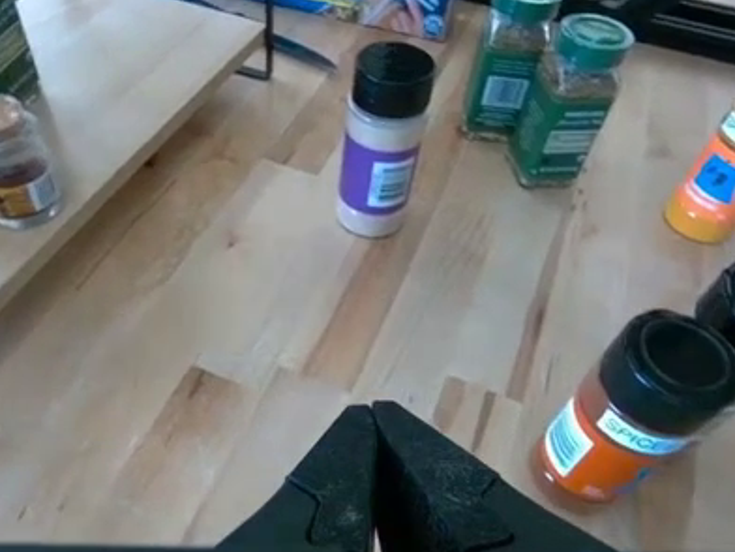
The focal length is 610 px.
Of the black lid near (398, 68) and the green-lidded spice jar near (576, 85), the lower depth value goes to the black lid.
